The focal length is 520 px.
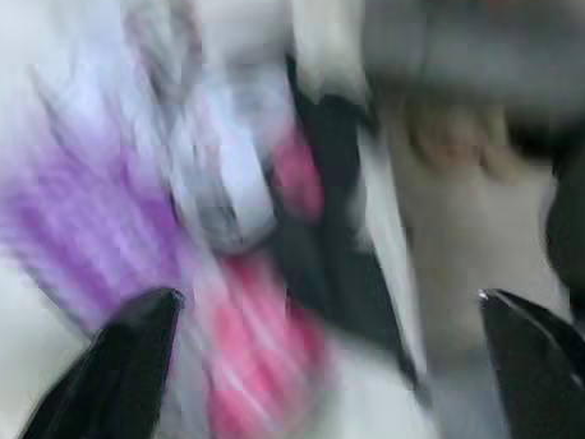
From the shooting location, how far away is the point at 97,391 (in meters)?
0.076

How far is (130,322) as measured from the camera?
0.091m

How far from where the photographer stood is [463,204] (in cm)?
86.8

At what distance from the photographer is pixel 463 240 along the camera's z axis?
85.3 centimetres

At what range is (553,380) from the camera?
0.083 meters

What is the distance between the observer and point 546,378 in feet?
0.278

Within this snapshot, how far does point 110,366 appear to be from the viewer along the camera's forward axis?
8.1cm

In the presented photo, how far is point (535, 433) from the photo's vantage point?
0.292 feet

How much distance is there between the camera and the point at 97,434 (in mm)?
70
